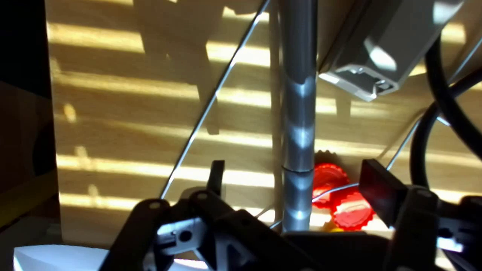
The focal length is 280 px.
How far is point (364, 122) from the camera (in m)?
0.179
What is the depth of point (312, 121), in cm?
14.9
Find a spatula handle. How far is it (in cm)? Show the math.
Location: (299, 113)
Endpoints: (283, 116), (314, 116)
Size in pixels = 314 - 283 = 31 px
Physical size ≈ 1.7 cm
Depth = focal length * physical size / size in pixels = 280 * 1.7 / 31 = 15.4 cm
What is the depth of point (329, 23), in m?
0.165
